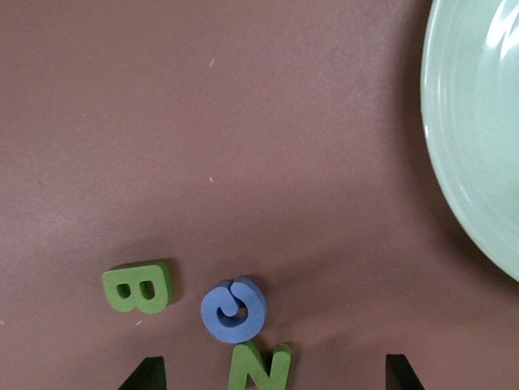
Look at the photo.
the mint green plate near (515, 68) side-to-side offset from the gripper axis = Right by 10.4 centimetres
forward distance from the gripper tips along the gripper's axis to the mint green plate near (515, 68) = 1.2 centimetres
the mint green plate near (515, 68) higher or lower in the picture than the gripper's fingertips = Higher
